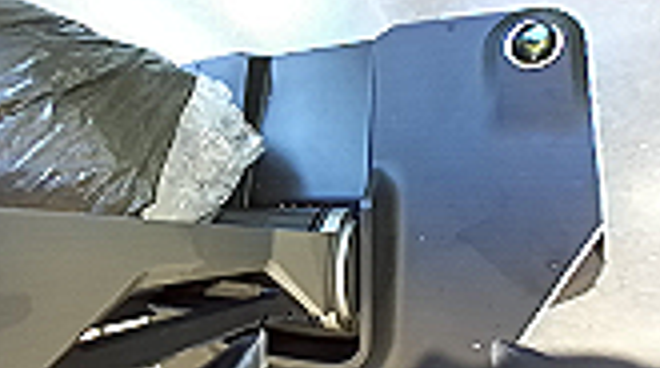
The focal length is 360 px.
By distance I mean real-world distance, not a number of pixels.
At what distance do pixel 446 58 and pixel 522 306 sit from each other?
282 millimetres

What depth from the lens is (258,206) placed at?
1.630 feet

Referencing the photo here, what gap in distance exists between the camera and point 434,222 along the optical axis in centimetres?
38.9

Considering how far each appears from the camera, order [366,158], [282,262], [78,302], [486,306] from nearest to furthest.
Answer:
1. [78,302]
2. [282,262]
3. [486,306]
4. [366,158]

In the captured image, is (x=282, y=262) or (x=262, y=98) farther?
(x=262, y=98)

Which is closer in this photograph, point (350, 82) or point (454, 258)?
point (454, 258)

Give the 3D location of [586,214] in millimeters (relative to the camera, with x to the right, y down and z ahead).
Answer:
(248, 29, 348)

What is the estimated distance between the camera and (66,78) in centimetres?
26.5

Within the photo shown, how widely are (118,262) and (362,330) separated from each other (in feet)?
0.873

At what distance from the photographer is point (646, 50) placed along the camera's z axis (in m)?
0.601

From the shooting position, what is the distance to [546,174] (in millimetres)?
367

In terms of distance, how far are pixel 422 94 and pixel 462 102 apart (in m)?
0.046

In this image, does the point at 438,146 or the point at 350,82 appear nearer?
the point at 438,146

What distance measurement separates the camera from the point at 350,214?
15.06 inches

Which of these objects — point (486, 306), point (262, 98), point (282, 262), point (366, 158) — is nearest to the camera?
point (282, 262)

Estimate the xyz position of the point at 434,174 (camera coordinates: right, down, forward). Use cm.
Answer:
(11.5, -1.1, 40.0)

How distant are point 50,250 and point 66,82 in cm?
17.5

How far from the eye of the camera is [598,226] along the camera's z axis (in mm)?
342

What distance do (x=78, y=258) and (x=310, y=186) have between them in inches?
13.66

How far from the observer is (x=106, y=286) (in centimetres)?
16.5

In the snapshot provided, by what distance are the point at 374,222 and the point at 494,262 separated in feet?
0.418

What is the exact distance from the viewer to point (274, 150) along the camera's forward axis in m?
0.526

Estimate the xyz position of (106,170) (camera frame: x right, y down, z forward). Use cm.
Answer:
(-17.0, -1.1, 27.4)
